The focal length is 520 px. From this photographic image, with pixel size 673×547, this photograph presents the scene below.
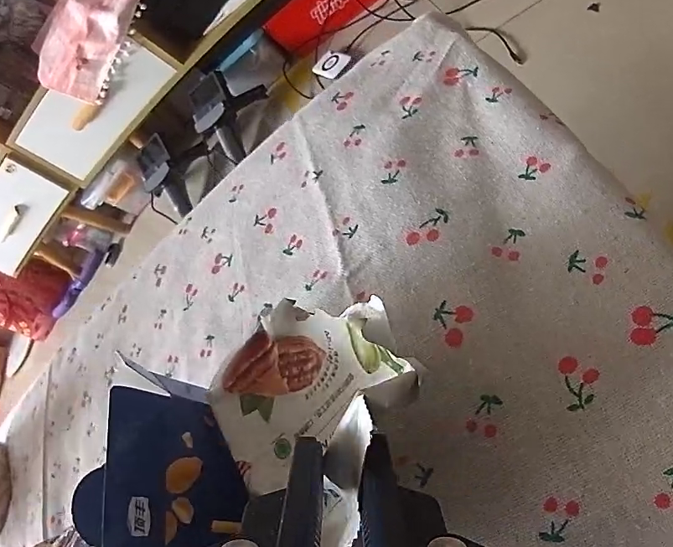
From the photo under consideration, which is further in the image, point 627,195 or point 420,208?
point 420,208

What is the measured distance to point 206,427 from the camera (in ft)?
0.571

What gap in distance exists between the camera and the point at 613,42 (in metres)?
0.548

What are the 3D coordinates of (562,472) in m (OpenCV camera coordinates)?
(0.062, 0.053, 0.123)

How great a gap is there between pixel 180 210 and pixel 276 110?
0.277 meters

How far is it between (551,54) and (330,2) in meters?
0.519

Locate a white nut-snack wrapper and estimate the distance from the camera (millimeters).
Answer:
(292, 394), 163 millimeters

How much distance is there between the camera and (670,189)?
0.433 meters

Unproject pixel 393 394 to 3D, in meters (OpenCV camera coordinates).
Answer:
(0.015, 0.032, 0.135)

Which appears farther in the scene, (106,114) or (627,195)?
(106,114)

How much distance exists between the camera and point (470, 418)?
0.482ft

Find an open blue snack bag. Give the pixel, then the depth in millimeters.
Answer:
(163, 486), 149 millimeters

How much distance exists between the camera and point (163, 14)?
0.904 m

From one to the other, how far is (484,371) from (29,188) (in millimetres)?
1182

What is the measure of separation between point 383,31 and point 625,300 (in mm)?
874

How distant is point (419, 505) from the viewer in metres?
0.091

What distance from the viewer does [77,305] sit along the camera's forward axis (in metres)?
1.322

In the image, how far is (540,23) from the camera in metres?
0.645

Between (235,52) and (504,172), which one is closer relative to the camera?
(504,172)
